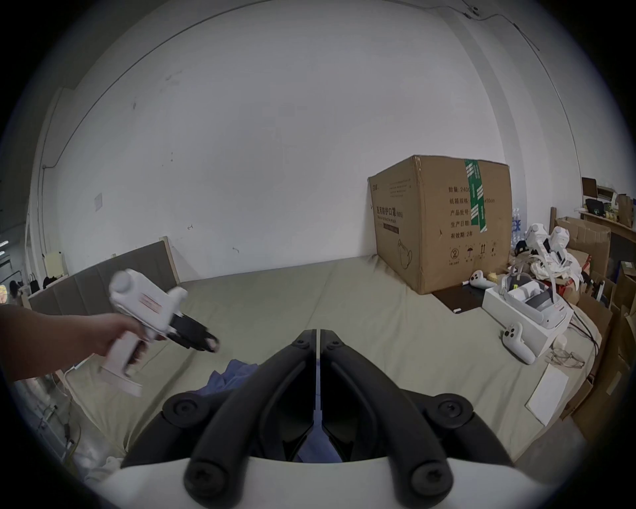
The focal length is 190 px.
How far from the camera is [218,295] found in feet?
2.893

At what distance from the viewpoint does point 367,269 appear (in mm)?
945

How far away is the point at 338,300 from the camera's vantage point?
68.5cm

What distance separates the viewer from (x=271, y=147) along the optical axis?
1024 millimetres

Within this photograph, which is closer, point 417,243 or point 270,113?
point 417,243

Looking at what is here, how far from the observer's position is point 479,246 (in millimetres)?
562

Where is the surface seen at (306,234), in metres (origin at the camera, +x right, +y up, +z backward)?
(-0.071, 0.131, -1.168)

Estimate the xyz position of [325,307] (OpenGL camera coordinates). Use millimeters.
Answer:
(25, -185, -650)

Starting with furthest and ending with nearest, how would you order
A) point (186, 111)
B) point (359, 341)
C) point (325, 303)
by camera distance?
point (186, 111) > point (325, 303) > point (359, 341)

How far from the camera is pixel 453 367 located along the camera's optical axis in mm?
290

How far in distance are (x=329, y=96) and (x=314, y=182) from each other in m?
0.608

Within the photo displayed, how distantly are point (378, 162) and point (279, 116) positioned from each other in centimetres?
70.2

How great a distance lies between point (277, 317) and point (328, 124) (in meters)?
1.107

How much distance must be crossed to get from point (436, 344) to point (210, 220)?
4.439 feet

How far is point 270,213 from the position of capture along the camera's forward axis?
1.131 m

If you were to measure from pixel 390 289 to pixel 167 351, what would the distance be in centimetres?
85.3

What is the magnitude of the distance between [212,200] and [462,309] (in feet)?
4.673

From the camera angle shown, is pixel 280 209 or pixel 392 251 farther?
pixel 280 209

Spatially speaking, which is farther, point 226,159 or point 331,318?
point 226,159

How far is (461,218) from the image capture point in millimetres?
539

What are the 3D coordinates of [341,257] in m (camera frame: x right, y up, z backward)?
(0.149, -0.014, -1.209)

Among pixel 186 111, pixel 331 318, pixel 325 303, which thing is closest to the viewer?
pixel 331 318

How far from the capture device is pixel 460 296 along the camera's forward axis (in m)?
0.536
